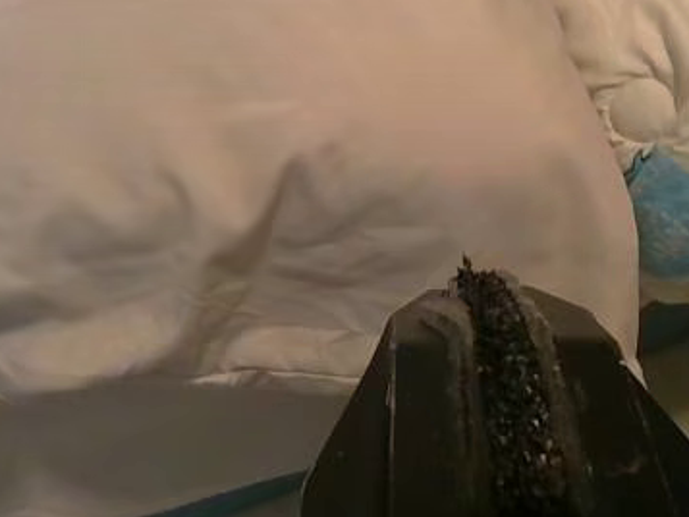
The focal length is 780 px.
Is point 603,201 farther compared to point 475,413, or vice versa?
point 603,201

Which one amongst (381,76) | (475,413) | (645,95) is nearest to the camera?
(475,413)

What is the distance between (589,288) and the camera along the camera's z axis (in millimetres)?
355

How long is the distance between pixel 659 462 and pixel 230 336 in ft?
1.054

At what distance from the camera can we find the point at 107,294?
1.179ft

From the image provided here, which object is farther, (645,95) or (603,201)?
(645,95)

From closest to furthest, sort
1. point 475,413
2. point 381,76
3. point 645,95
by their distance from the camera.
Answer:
point 475,413 < point 381,76 < point 645,95

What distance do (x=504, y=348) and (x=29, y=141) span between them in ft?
1.026

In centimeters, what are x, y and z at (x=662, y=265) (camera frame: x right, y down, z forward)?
(18.2, 0.4, 43.3)

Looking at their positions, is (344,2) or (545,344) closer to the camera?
(545,344)

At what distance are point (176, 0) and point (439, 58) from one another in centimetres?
11.9

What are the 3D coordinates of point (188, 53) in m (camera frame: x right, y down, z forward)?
(-0.066, -0.089, 0.342)

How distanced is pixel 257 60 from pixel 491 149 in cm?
10.7

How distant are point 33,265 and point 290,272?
0.364 feet

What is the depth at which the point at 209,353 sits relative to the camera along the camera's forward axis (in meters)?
0.381

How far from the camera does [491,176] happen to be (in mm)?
332

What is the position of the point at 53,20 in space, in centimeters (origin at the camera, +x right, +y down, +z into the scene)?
(-12.9, -10.7, 35.7)

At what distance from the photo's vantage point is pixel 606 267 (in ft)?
1.148

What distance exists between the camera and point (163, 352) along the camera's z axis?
372mm

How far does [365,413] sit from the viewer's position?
0.258 ft

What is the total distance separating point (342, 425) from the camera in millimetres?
79

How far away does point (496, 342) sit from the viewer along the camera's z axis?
7.8cm

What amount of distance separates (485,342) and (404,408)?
0.011m
